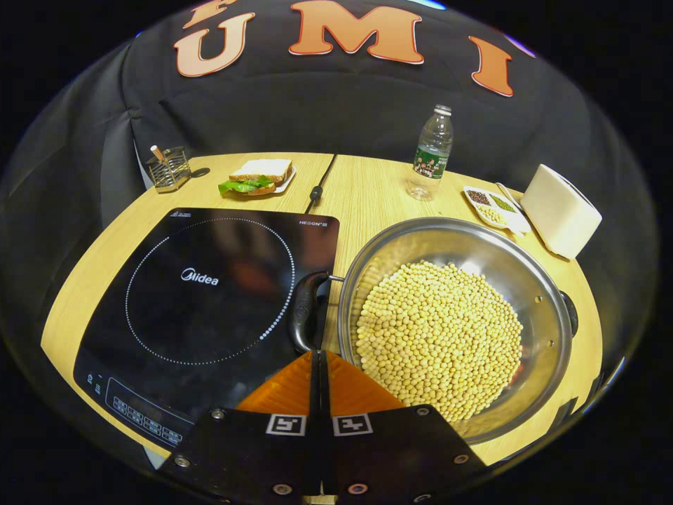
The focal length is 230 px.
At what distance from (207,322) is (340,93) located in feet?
2.08

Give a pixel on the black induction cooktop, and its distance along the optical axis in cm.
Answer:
(203, 294), 18.1 cm

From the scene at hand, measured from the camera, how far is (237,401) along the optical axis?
120 mm

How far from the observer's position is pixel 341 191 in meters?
0.42

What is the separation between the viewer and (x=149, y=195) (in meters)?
0.38

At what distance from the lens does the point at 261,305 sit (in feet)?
0.60

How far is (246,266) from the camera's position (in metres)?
0.21

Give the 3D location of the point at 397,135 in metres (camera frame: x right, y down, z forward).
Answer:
(0.181, -0.373, 0.546)

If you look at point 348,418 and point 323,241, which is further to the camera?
point 323,241

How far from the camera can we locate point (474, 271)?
0.26m

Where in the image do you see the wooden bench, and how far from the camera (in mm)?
(357, 189), 435 mm

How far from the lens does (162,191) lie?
0.38 meters

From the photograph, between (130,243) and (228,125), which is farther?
(228,125)

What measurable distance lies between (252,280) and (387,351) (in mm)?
146

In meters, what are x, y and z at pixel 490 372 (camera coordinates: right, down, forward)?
(0.168, 0.140, 0.164)

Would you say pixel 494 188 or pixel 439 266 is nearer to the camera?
pixel 439 266

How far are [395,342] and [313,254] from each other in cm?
12.8

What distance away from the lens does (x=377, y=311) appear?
0.22 meters

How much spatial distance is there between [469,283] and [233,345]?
276mm

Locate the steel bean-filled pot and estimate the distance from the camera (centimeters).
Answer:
(456,326), 21.0 centimeters
